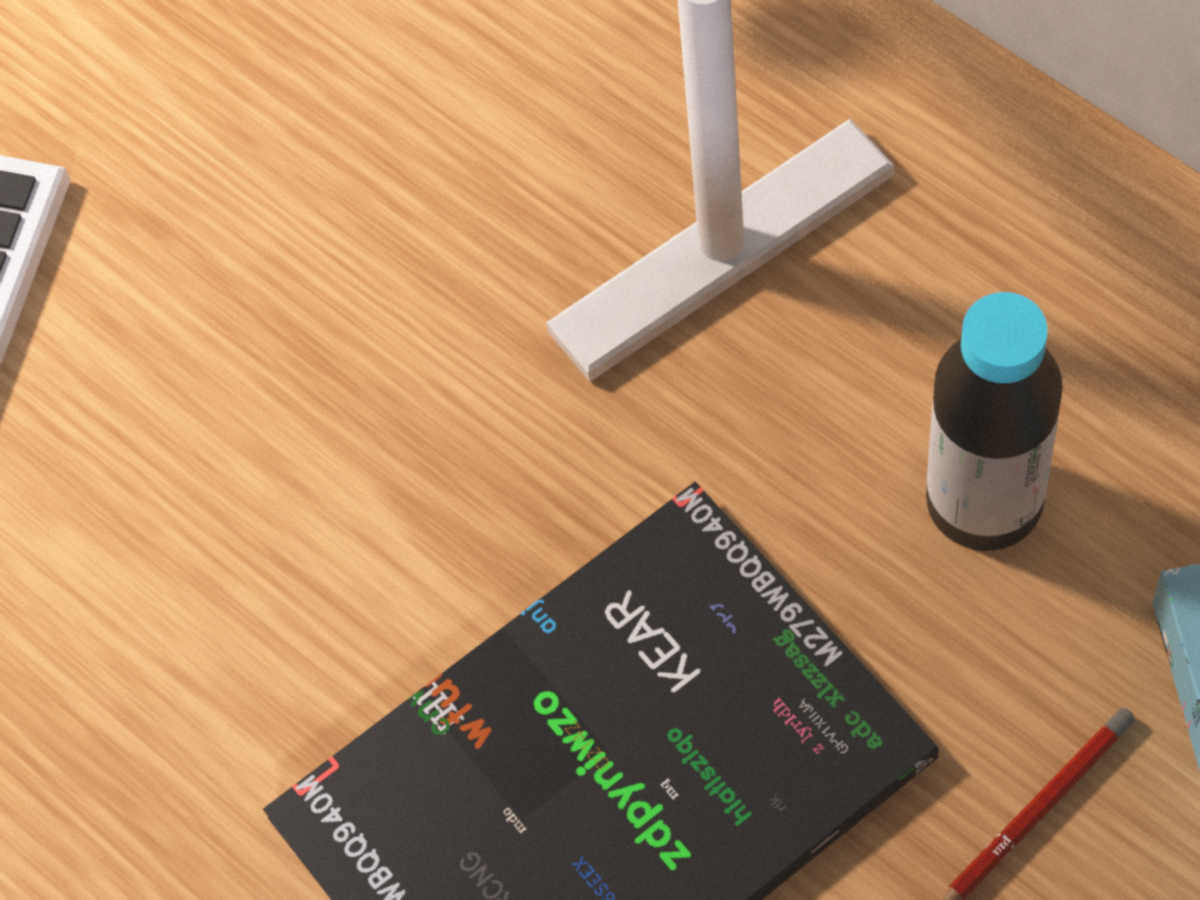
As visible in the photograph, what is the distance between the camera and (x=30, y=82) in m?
1.246

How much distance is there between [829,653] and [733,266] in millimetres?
177

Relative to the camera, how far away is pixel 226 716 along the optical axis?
1108 millimetres

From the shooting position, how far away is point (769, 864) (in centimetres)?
105.3

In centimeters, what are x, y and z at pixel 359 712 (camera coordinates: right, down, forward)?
(-9.5, 10.4, 110.5)

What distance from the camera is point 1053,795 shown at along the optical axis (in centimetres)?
106.2

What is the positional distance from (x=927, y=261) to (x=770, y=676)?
0.201 meters

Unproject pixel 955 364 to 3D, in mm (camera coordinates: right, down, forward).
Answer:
(130, -31, 1019)

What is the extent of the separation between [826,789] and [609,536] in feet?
0.463

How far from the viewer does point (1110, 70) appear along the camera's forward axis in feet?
4.710

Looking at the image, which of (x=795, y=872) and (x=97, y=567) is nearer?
(x=795, y=872)

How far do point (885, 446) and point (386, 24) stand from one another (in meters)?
0.303

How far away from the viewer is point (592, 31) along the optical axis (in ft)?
4.054

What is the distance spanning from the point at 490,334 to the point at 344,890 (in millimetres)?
248

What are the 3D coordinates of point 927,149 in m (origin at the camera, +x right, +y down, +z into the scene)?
(0.140, -0.129, 1.197)

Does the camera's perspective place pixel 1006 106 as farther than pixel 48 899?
Yes

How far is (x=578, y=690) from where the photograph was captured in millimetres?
1089

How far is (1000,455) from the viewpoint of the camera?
1035 mm

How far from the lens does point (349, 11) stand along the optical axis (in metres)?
1.250

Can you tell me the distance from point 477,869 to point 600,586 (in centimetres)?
12.4
